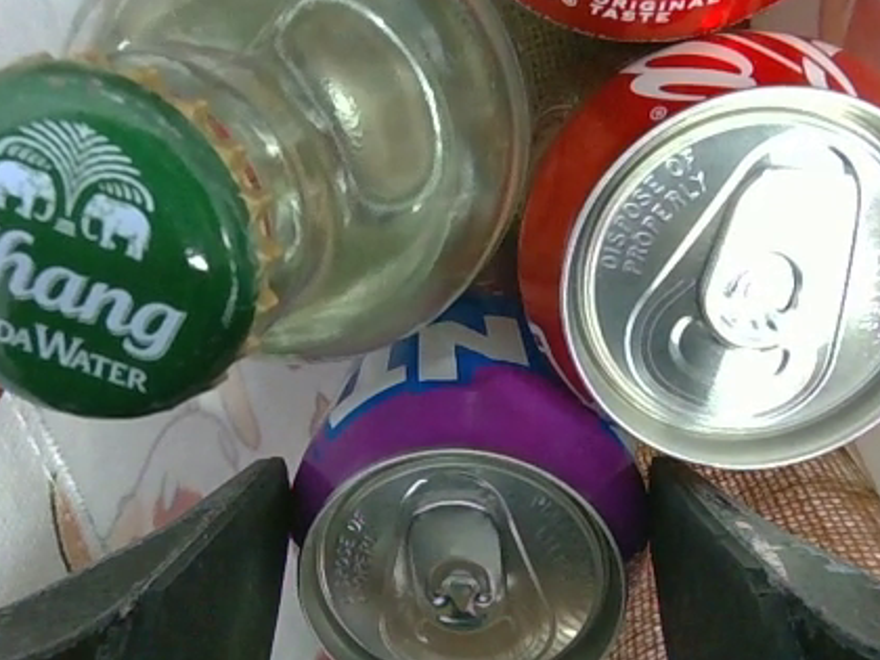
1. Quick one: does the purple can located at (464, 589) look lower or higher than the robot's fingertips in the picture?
lower
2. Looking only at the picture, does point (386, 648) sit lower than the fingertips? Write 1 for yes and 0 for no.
1
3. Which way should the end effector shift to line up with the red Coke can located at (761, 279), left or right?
right
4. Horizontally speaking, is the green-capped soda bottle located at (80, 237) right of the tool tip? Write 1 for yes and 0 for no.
0
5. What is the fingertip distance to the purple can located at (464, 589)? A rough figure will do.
0.03 m
